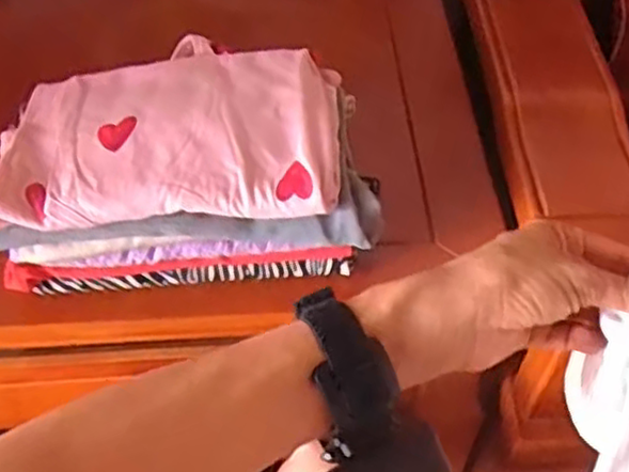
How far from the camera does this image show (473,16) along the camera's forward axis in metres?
0.812

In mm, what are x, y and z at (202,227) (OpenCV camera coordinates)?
(-86, -6, 581)

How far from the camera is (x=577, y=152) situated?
0.675 m

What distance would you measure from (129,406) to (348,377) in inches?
3.86

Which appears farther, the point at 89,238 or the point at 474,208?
the point at 474,208

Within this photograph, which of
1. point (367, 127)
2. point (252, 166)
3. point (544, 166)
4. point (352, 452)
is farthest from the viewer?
point (367, 127)

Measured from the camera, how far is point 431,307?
0.362 m

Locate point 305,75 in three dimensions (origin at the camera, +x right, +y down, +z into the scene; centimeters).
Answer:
(-0.7, -13.0, 61.2)

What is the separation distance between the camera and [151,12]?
0.942 metres

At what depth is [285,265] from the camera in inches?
25.08

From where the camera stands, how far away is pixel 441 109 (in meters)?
0.777

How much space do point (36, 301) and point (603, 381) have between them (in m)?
0.448

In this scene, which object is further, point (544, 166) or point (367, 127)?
point (367, 127)

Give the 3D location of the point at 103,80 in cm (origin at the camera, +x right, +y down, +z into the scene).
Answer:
(-18.0, -13.2, 64.1)

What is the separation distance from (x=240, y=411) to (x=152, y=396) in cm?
4.0

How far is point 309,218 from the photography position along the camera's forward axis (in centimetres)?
57.4

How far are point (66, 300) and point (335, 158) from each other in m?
0.260

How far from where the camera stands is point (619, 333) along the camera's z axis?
1.289 ft

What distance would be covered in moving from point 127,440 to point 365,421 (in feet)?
0.375

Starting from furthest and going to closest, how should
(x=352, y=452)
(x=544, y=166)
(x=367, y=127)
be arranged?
(x=367, y=127)
(x=544, y=166)
(x=352, y=452)

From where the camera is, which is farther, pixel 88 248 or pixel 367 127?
pixel 367 127

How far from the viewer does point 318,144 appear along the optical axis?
22.77 inches

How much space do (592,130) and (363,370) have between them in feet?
1.433
